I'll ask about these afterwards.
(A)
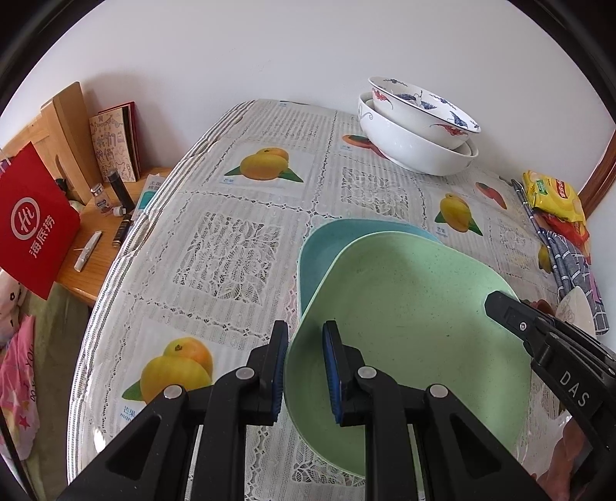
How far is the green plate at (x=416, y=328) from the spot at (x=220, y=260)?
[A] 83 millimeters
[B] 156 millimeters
B
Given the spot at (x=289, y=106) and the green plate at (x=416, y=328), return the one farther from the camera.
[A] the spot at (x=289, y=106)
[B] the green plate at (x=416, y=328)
A
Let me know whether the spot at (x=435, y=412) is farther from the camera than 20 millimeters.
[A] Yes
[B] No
A
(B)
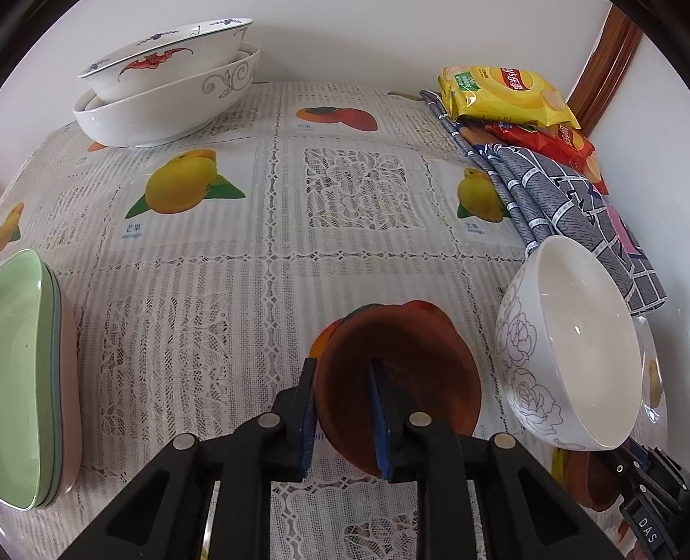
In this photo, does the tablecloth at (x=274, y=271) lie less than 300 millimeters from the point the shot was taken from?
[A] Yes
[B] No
A
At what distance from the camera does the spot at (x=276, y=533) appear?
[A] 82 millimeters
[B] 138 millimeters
A
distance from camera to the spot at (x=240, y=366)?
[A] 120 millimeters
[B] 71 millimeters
A
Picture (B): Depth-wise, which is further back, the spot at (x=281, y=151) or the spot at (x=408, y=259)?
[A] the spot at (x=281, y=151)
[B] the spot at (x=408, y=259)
A
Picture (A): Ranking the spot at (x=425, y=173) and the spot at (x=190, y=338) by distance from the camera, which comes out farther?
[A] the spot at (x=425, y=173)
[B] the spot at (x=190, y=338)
A
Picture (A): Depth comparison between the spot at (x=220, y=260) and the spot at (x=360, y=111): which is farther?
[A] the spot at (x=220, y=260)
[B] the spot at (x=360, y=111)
B
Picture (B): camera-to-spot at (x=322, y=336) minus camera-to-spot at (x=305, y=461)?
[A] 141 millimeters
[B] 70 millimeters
B
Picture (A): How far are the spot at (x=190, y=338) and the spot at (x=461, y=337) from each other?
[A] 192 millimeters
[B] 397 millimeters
A
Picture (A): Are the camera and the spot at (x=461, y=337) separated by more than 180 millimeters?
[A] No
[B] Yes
A
